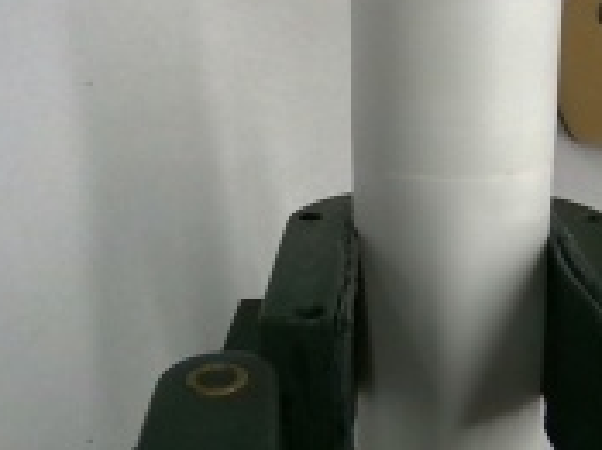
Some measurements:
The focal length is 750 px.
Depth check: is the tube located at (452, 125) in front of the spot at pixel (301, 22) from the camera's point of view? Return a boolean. true
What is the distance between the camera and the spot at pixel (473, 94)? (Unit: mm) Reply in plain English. From the viewpoint of this photo, the spot at pixel (473, 94) is 79 millimetres away.
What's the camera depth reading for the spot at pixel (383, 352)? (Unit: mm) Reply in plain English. The spot at pixel (383, 352) lies at roughly 89 millimetres from the camera.
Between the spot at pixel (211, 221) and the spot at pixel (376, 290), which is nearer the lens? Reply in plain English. For the spot at pixel (376, 290) versus the spot at pixel (211, 221), closer to the camera is the spot at pixel (376, 290).
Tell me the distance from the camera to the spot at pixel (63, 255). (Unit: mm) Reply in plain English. In camera coordinates, the spot at pixel (63, 255) has a depth of 132 millimetres.
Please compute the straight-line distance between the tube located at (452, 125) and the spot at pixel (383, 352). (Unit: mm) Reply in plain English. From the tube located at (452, 125) to the spot at pixel (383, 352) it is 28 millimetres.
